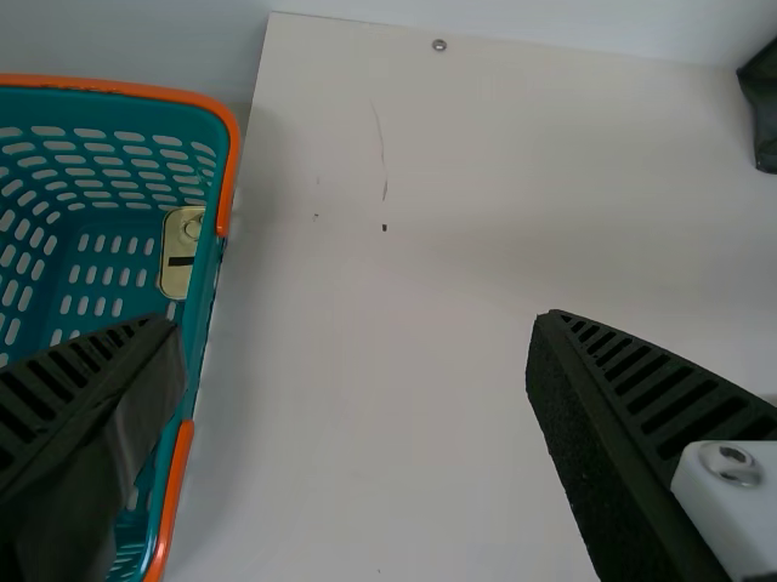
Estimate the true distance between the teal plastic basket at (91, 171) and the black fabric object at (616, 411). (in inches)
20.2
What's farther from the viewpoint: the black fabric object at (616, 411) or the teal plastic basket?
teal plastic basket
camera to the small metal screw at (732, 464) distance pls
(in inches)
2.5
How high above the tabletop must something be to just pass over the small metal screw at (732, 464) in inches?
11.9
